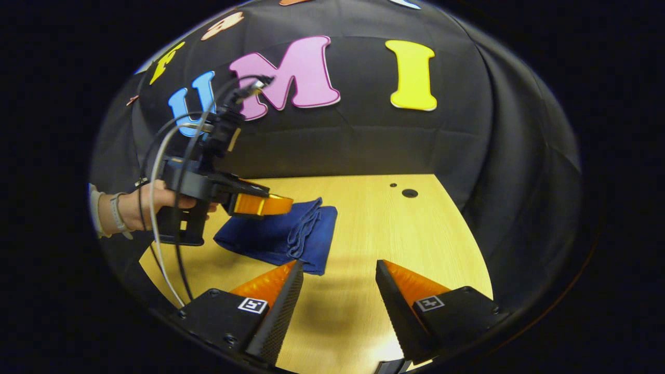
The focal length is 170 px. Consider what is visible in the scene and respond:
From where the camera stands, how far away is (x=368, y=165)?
0.622 meters

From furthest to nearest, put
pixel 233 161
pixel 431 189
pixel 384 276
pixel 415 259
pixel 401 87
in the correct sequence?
pixel 233 161
pixel 431 189
pixel 401 87
pixel 415 259
pixel 384 276

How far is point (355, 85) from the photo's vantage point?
1.353ft

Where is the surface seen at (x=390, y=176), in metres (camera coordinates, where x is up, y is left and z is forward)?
(0.066, -0.226, 0.632)

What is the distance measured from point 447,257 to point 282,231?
40.4 cm

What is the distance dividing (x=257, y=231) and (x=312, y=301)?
0.255 m

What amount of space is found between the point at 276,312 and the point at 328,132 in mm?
570

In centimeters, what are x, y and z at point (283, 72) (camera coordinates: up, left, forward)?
(43.6, 16.3, 39.3)

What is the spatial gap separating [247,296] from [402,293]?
0.330 ft

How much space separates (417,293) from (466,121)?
651mm

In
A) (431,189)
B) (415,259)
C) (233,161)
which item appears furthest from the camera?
(233,161)

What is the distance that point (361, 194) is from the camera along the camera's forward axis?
558 mm

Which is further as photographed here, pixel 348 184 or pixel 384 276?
pixel 348 184

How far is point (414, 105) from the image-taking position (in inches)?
16.62

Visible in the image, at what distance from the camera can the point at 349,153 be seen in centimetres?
59.7

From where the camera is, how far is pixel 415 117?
454 millimetres

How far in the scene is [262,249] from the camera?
0.358 meters

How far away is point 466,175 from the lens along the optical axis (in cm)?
55.2

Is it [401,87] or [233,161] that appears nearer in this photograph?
[401,87]

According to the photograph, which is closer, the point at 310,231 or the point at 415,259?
the point at 415,259

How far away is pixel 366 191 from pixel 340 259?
30.2cm

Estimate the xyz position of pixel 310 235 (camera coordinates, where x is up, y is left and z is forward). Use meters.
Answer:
(-0.125, 0.057, 0.403)

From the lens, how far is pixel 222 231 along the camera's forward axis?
403mm
